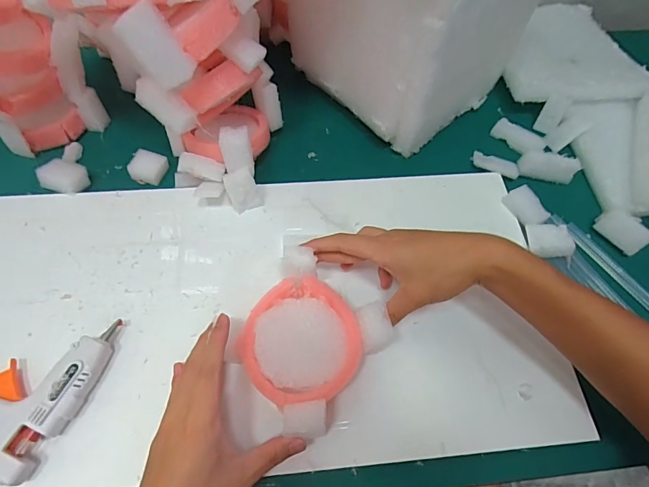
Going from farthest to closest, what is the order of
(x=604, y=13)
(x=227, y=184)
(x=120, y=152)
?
(x=604, y=13) > (x=120, y=152) > (x=227, y=184)

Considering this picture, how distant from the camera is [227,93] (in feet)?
1.319

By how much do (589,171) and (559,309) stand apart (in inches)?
12.07

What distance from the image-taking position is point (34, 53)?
414 millimetres

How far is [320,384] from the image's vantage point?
346 millimetres

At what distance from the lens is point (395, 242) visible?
1.152ft

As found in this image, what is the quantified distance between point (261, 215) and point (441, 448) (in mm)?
290

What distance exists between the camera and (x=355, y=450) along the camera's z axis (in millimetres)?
352

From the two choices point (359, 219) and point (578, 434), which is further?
point (359, 219)

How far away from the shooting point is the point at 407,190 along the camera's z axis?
0.489 m

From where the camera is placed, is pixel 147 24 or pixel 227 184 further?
pixel 227 184

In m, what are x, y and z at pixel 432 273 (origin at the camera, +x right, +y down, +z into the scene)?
(0.089, 0.024, 0.338)

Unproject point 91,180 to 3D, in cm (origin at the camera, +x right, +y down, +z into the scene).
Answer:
(-27.3, -7.4, 48.1)

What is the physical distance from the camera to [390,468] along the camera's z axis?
0.355m

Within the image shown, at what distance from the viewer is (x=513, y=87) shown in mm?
558

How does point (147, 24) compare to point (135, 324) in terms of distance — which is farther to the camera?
point (135, 324)

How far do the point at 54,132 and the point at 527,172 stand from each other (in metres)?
0.577

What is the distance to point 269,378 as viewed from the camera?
0.343m

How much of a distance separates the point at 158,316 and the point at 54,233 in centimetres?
15.5

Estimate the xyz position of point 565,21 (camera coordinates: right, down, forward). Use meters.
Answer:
(0.385, -0.356, 0.657)

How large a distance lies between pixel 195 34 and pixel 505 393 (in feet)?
1.373

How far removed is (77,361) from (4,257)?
15.9cm

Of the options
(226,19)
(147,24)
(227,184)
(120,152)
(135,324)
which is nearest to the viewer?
(147,24)
